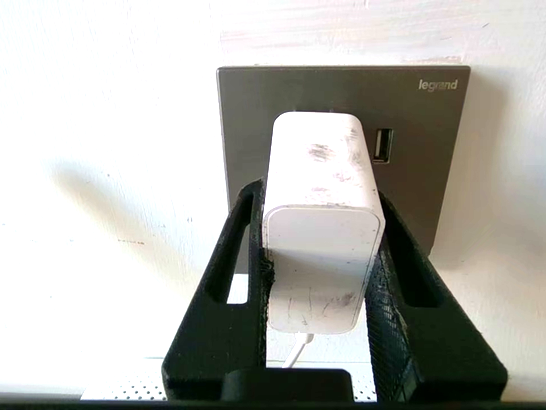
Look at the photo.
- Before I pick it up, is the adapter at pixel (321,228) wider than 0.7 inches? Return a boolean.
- True
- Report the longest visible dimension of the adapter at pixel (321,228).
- Based on the photo, the length of the adapter at pixel (321,228) is estimated at 2.7 inches.
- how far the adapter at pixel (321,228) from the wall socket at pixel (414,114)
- The distance of the adapter at pixel (321,228) from the wall socket at pixel (414,114) is about 2.5 inches.
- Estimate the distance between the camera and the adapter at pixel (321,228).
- From the lens, the adapter at pixel (321,228) is about 3.5 inches away.
